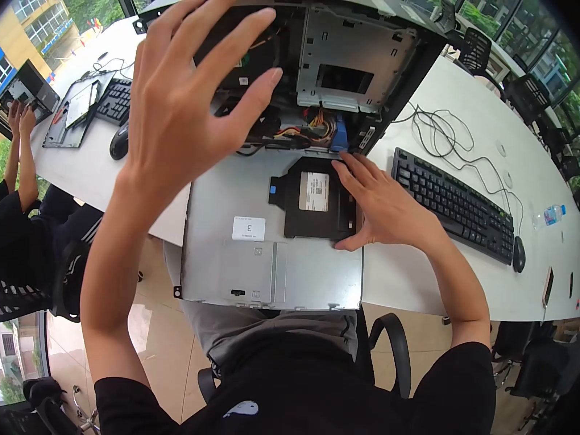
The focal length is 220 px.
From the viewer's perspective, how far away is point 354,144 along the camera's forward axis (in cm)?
36.2

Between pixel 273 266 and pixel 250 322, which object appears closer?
pixel 273 266

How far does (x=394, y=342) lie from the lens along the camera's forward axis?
0.483m

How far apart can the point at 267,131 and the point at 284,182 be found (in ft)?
0.289

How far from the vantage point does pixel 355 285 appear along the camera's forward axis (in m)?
0.335

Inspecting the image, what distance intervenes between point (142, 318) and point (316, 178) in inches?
47.91

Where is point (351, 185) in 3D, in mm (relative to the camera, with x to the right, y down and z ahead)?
(87, -45, 302)

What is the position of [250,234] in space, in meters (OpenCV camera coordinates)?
(-0.061, 0.026, 0.342)

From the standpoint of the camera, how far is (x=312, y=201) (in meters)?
0.344

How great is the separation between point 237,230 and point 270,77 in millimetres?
247

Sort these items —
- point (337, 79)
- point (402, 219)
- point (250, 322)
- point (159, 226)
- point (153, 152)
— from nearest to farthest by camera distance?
point (153, 152) → point (402, 219) → point (337, 79) → point (159, 226) → point (250, 322)

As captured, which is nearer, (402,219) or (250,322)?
(402,219)

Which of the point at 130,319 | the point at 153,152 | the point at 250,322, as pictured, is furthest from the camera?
the point at 130,319

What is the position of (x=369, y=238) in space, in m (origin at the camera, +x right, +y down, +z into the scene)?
(0.111, 0.029, 0.296)

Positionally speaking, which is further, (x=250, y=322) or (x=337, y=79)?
(x=250, y=322)

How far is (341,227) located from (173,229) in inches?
10.52

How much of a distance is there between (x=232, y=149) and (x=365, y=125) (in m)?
0.238

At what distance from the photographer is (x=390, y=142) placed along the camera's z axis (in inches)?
16.43

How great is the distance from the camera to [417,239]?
242 mm

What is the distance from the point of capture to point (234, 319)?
519 millimetres

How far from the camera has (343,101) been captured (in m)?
0.274

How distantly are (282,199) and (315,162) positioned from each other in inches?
3.25

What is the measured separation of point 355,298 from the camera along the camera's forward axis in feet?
1.088
